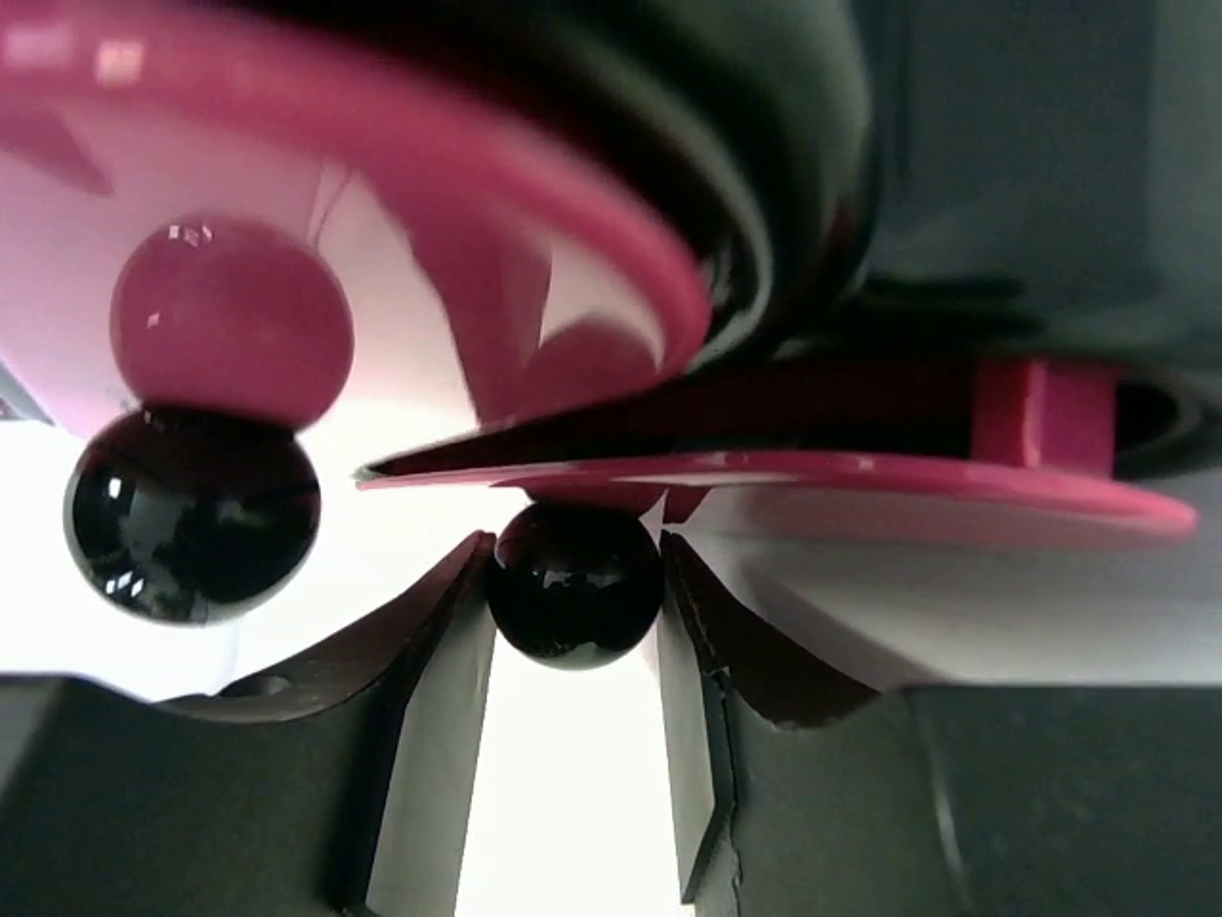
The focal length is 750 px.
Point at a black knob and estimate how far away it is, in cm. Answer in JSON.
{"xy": [193, 507], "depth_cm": 9.3}
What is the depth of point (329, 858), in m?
0.063
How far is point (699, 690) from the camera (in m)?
0.084
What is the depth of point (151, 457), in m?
0.092
